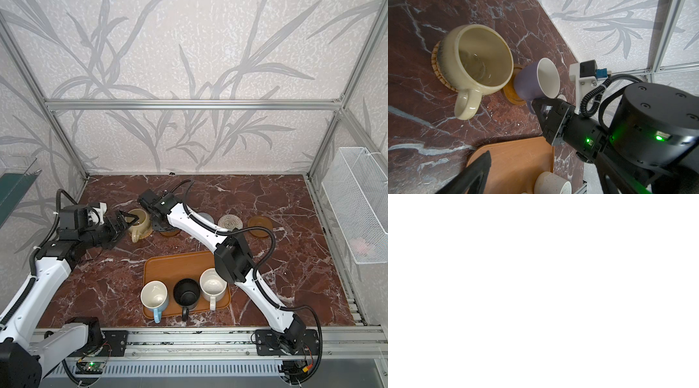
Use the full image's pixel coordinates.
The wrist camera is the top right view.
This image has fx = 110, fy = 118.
gripper centering move for the lavender mug at (x=530, y=81): Left by 23 millimeters and up by 11 millimeters
the lavender mug at (x=530, y=81) axial distance ahead of gripper: 156 millimeters
